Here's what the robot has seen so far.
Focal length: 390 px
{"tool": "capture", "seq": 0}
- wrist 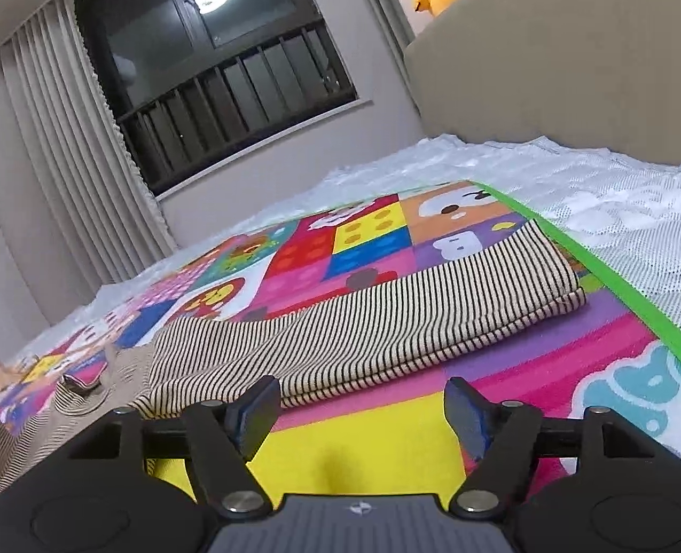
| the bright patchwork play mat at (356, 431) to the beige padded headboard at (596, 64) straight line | 495 mm. |
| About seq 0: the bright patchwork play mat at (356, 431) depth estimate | 178 mm. |
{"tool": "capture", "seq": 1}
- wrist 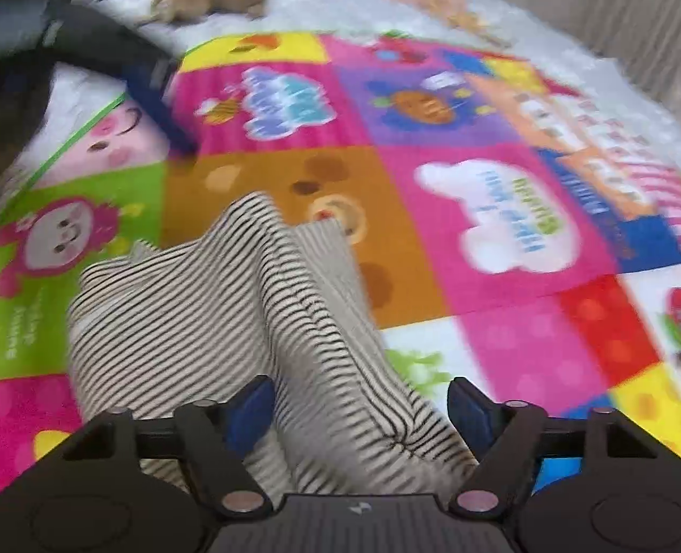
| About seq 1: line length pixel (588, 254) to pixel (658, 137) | 597 mm. |
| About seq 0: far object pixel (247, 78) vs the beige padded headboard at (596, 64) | Pixel (247, 78). |
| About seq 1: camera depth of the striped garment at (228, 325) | 159 mm. |
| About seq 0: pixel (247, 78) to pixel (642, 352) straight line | 2267 mm. |
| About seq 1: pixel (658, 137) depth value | 611 mm. |
